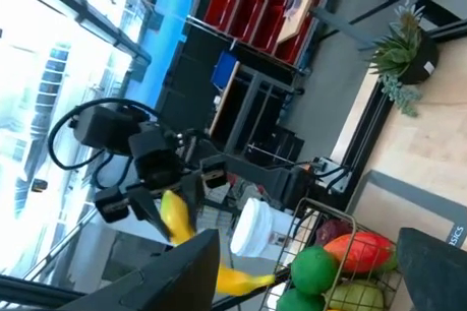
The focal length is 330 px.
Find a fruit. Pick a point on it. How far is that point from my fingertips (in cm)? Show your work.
Where the fingertips would meet: at (307, 241), depth ≈ 10.9 cm
Fruit: at (313, 267), depth ≈ 47.3 cm
Forward = object depth - fingertip depth = 47.3 - 10.9 = 36.4 cm
Right of the fingertips ≈ 4.4 cm
Down from the fingertips ≈ 10.0 cm
Distance = √(forward² + right² + down²) = √(36.4² + 4.4² + 10.0²) = 38.0 cm
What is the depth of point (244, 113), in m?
4.121
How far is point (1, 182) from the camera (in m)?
3.403
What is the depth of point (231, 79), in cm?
406.2
